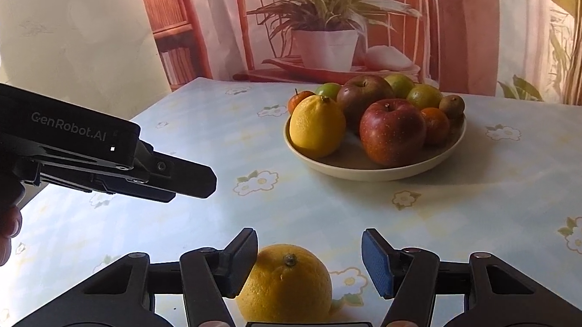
Would the red apple at [391, 126] be cut away before the middle if you cropped the photo bit by bit from its right side?
Answer: yes
Sweeping sideways from the photo's centre, which direction gets you to the red apple at [391, 126] before you hit the edge, right or left?
Answer: right
